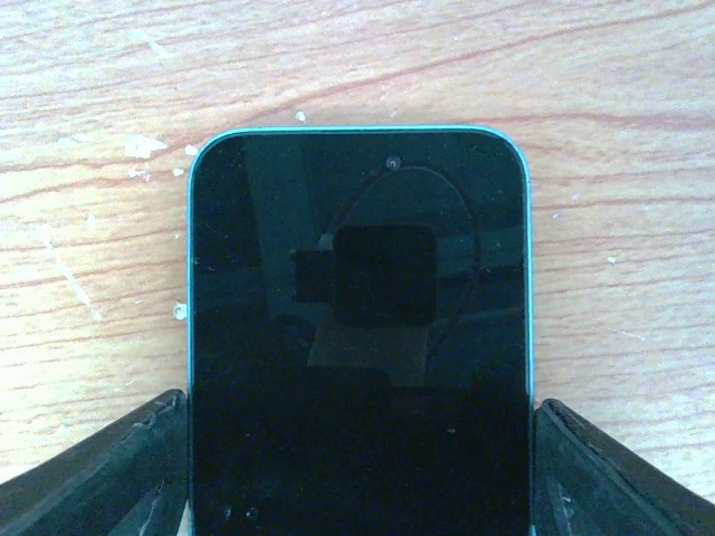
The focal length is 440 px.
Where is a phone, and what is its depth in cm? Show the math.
Location: (361, 380)
Edge pixels: (189, 333), (531, 330)
Span in pixels = √((531 − 189)² + (333 − 330)²) = 342 px
Physical span ≈ 7.2 cm
Distance from the camera = focal length × physical span ÷ span in pixels = 440 × 7.2 ÷ 342 = 9.3 cm
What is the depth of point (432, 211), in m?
0.092
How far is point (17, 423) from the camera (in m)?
0.099
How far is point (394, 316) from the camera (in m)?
0.091
